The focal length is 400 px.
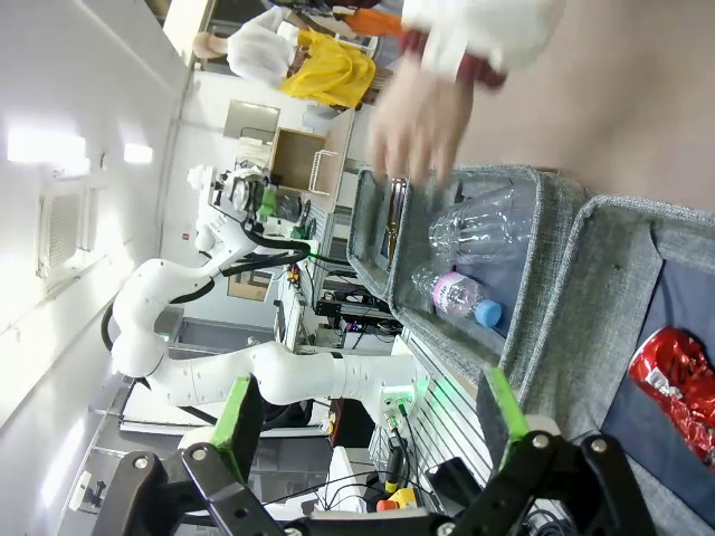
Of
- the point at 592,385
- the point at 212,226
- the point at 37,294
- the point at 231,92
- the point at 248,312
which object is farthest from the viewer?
the point at 248,312

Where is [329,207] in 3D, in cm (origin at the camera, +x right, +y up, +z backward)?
(-16.6, 38.7, -225.9)

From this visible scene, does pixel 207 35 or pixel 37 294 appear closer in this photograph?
pixel 207 35

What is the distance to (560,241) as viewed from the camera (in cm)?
33.1

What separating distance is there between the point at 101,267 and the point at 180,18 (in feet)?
10.138

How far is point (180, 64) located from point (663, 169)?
16.971ft

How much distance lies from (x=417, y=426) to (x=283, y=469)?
271.9 cm

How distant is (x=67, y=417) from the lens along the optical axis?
101.04 inches

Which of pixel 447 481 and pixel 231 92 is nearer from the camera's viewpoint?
pixel 447 481

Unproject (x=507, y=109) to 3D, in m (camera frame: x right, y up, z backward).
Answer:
(0.212, 0.236, -0.517)

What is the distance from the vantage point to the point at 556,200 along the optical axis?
0.324m

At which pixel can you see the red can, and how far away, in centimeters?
(675,379), 20.8 centimeters

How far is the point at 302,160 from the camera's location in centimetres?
255.8

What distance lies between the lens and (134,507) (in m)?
0.081

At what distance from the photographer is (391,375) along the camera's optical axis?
0.960m

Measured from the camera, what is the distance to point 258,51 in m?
1.956

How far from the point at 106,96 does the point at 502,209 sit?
3.189 meters

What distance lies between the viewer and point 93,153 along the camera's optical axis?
8.355 ft
